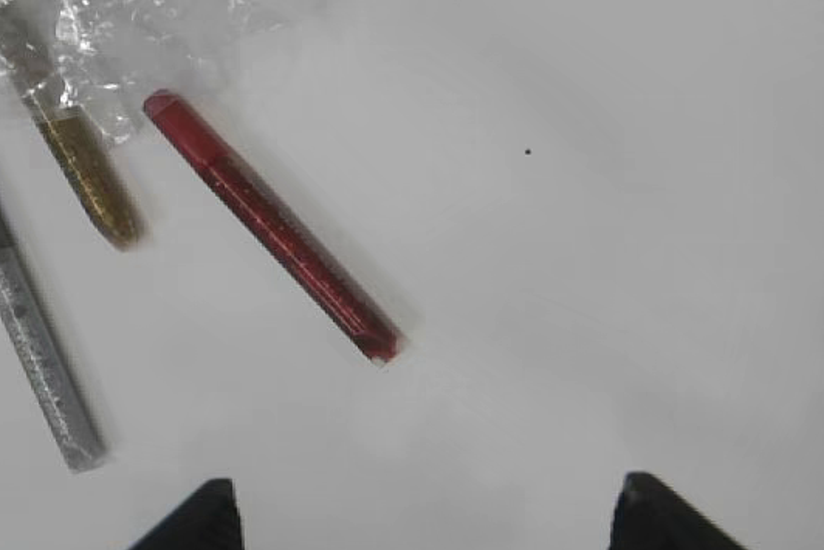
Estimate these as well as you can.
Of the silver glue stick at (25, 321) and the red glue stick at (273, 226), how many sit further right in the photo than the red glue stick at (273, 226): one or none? none
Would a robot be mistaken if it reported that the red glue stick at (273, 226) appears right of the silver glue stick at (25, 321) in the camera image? no
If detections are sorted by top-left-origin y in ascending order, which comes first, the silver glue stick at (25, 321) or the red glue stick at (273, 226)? the red glue stick
